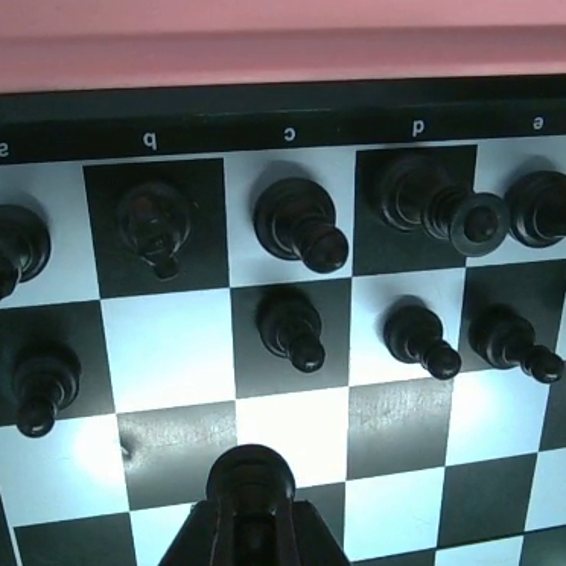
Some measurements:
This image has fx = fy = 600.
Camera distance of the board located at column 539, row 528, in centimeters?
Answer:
19.8 centimeters
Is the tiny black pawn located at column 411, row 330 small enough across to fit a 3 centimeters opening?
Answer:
Yes
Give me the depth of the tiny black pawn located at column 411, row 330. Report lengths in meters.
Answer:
0.153 meters
